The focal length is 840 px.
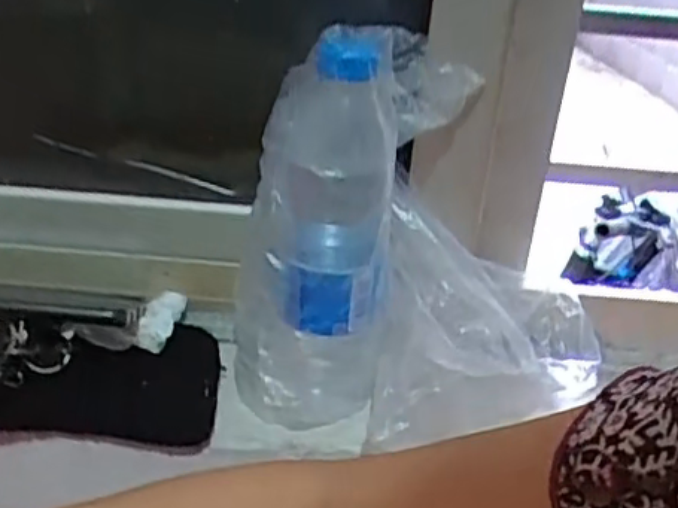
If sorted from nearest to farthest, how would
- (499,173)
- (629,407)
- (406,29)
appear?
(629,407), (406,29), (499,173)

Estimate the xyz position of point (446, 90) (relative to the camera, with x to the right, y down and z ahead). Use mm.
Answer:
(61, -93, 478)

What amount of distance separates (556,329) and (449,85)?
0.172 meters

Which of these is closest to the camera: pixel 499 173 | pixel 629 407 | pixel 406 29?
pixel 629 407

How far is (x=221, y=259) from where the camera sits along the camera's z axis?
54.9cm

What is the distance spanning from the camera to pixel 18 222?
0.543 m

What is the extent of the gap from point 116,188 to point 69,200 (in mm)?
32

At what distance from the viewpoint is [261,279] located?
487 mm

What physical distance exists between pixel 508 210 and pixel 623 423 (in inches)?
10.60

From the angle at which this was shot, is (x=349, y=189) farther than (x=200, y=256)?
No

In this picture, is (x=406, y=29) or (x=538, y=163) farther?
(x=538, y=163)

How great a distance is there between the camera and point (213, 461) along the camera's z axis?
487 millimetres

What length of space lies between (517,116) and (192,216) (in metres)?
0.214

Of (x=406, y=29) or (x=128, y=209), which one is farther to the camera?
(x=128, y=209)

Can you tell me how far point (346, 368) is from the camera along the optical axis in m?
0.501

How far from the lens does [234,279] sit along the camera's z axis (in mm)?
556

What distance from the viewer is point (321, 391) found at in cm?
49.9

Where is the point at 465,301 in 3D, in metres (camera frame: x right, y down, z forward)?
(0.075, 0.028, 0.497)

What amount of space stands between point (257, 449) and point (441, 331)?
0.127 meters

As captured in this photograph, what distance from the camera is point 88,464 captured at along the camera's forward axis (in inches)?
19.90

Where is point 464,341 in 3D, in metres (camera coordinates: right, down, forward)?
(0.071, 0.050, 0.480)

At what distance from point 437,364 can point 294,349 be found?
0.084 m

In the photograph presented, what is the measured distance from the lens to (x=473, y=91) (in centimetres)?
49.0
